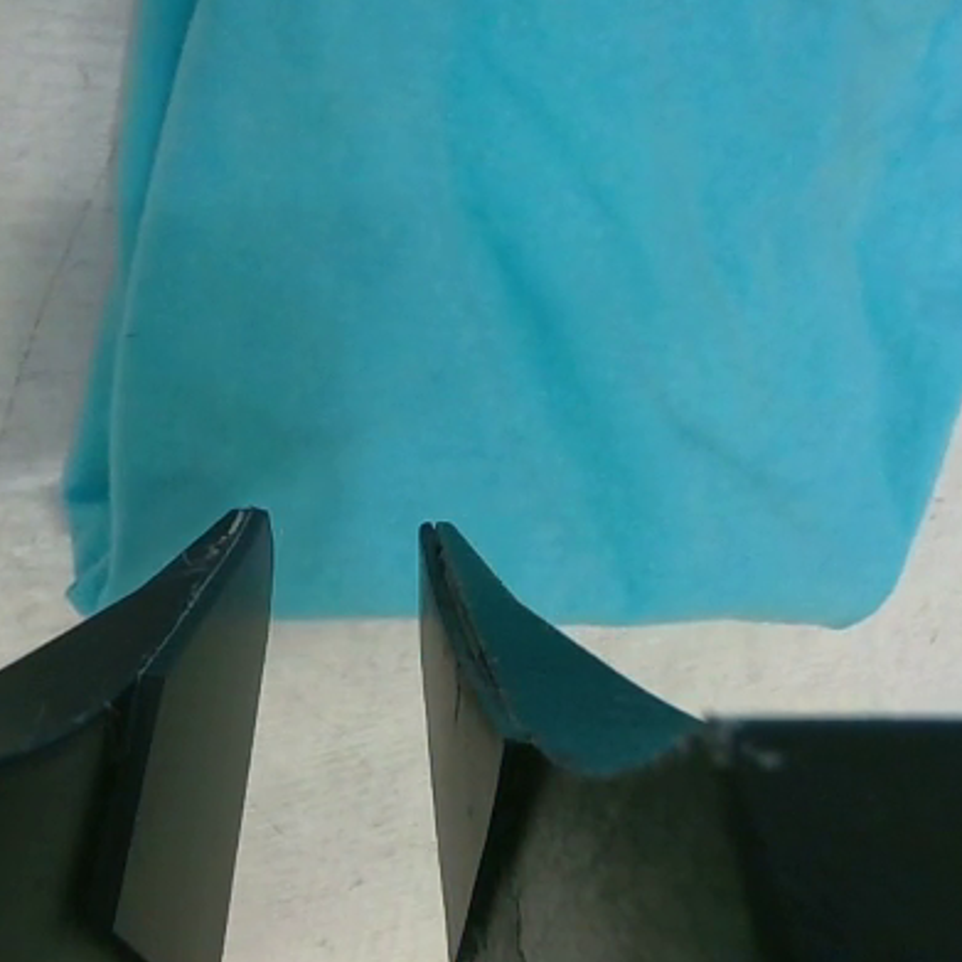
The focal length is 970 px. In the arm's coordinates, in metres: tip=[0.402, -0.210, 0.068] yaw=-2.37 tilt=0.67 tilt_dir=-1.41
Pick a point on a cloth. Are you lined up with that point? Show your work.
Cloth: at (584, 178)
Where the gripper would land if lowered vertically: (261, 449)
Gap right in the image ≈ 0.070 m
Gap up in the image ≈ 0.048 m
Image right, in the arm's axes = (cos(yaw), sin(yaw)) = (cos(-2.37), sin(-2.37)) = (-0.717, -0.697)
Image up, in the arm's axes = (-sin(yaw), cos(yaw)) = (0.697, -0.717)
Move = gap right × image right + gap up × image up = 0.070 × (-0.717, -0.697) + 0.048 × (0.697, -0.717) = (-0.017, -0.083) m
Target = tip + move = (0.402, -0.210) + (-0.017, -0.083) = (0.385, -0.293) m
Distance to move = √((-0.017)² + (-0.083)²) = 0.085 m
Lined up (within 0.02 m)? 0.085 ≥ 0.02, so no
